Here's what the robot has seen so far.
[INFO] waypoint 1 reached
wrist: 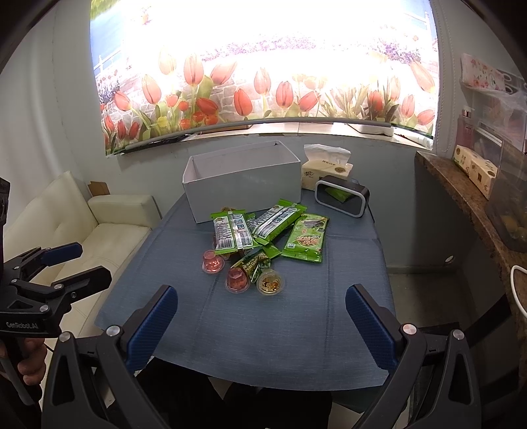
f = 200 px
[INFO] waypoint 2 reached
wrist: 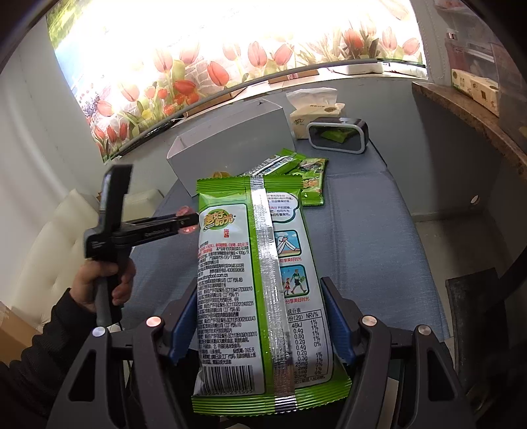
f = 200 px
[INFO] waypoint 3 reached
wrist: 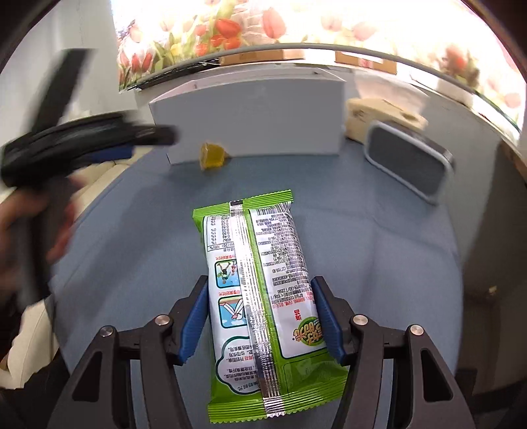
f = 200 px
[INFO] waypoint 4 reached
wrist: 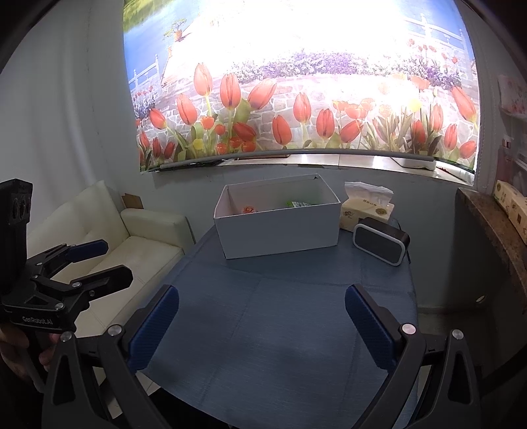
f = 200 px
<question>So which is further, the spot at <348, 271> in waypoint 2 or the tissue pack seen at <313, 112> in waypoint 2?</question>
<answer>tissue pack seen at <313, 112> in waypoint 2</answer>
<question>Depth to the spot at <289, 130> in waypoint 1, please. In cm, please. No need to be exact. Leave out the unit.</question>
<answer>68</answer>
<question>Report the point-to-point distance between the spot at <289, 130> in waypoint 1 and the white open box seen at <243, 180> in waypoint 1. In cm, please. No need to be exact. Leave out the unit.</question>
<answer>36</answer>
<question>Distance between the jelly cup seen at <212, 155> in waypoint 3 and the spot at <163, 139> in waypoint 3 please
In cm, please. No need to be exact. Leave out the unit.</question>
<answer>14</answer>
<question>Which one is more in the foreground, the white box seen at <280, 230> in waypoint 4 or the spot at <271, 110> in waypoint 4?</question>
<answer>white box seen at <280, 230> in waypoint 4</answer>
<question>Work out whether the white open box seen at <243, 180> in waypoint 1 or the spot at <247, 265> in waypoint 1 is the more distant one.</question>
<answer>white open box seen at <243, 180> in waypoint 1</answer>
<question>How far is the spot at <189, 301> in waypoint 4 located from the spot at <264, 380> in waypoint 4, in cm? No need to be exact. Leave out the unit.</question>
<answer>23</answer>
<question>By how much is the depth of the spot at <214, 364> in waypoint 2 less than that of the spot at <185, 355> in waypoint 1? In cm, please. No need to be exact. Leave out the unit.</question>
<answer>19</answer>
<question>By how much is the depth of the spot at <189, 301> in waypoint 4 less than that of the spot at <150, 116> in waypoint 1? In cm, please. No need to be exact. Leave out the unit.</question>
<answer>25</answer>
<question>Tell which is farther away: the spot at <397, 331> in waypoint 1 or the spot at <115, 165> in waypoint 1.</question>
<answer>spot at <115, 165> in waypoint 1</answer>
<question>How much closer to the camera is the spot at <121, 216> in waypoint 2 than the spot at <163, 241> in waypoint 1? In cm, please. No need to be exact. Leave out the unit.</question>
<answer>27</answer>
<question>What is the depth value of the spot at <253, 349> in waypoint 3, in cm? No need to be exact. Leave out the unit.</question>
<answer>9</answer>
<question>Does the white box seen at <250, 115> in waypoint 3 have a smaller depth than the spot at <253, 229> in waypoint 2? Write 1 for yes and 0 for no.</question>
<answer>0</answer>
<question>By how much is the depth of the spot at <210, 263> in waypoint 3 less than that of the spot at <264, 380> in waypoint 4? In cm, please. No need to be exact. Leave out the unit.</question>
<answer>13</answer>
